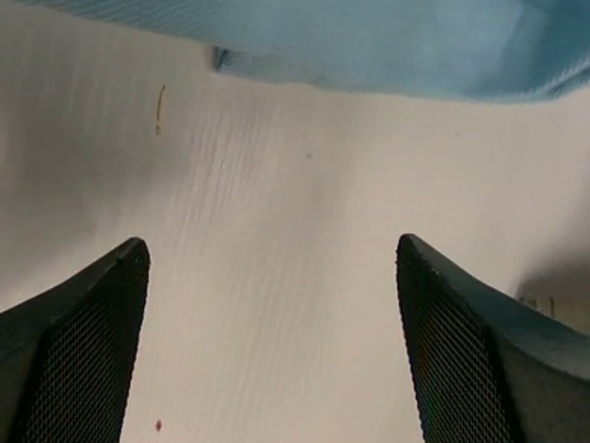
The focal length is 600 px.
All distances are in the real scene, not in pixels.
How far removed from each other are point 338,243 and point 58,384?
0.445 ft

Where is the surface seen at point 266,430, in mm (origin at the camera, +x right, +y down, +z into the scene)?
(-10, 74, 218)

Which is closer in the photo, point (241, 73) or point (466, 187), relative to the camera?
point (241, 73)

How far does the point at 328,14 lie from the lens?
163 millimetres

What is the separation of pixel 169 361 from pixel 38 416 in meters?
0.102

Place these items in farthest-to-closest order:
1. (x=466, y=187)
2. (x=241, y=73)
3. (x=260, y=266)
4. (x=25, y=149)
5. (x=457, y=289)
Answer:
(x=466, y=187) → (x=260, y=266) → (x=241, y=73) → (x=25, y=149) → (x=457, y=289)

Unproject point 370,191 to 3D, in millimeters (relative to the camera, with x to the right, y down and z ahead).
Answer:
(27, -11, 217)

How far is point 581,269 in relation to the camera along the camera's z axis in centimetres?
33.6

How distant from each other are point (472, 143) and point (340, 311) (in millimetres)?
89

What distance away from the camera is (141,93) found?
15.3cm

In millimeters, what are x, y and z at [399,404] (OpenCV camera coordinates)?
(45, 78, 264)

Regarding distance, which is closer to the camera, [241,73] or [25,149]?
[25,149]

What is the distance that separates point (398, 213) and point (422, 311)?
4.29 inches

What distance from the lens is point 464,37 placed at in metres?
0.192

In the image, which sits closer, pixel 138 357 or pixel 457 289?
pixel 457 289

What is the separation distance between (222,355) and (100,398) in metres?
0.086

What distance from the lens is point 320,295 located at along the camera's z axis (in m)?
0.216

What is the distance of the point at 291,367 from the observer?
0.711 feet

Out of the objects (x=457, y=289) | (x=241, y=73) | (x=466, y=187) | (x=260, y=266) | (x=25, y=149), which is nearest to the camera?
(x=457, y=289)

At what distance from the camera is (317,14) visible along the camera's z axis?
6.34 inches

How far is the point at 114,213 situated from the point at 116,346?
0.158 ft

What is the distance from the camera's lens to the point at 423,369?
12.3 centimetres

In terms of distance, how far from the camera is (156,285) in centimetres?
17.3
